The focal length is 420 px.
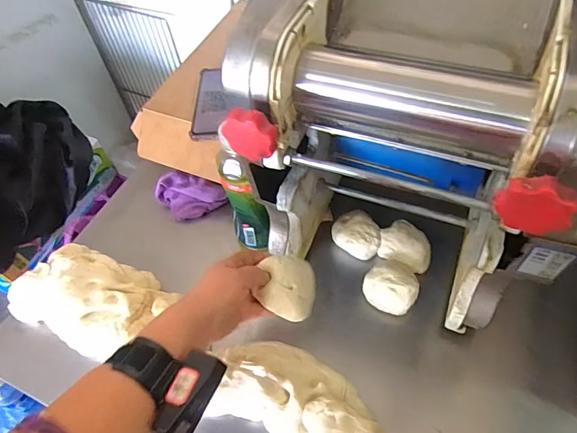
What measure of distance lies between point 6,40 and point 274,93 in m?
0.989

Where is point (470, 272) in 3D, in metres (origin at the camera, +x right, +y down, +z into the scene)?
(0.199, 0.061, 0.460)

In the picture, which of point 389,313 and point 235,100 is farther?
point 389,313

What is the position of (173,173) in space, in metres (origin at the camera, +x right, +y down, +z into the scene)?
(-0.192, -0.071, 0.702)

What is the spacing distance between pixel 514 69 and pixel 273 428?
42.6 cm

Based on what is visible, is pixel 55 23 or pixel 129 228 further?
pixel 55 23

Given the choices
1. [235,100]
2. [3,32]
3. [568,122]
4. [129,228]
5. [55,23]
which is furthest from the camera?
[55,23]

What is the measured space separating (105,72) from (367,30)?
3.674ft

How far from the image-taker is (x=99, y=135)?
131.6cm

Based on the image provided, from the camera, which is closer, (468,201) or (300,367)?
(468,201)

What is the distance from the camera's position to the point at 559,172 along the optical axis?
275 millimetres

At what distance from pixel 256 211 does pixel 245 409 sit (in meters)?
0.237

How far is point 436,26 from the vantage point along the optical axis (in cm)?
38.5

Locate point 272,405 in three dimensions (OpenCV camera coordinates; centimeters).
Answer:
(-1.7, 20.7, 46.2)

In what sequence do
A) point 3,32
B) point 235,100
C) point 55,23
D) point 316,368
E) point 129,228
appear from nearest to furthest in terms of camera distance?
point 235,100 < point 316,368 < point 129,228 < point 3,32 < point 55,23

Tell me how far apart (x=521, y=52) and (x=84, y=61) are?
1203 mm

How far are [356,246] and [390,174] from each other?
121 mm

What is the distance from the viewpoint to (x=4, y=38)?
0.991 m

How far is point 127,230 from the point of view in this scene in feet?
2.260

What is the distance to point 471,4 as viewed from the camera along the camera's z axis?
37.9cm

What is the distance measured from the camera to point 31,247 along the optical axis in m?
0.930

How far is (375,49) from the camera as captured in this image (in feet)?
1.284

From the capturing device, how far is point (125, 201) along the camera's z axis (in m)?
0.727
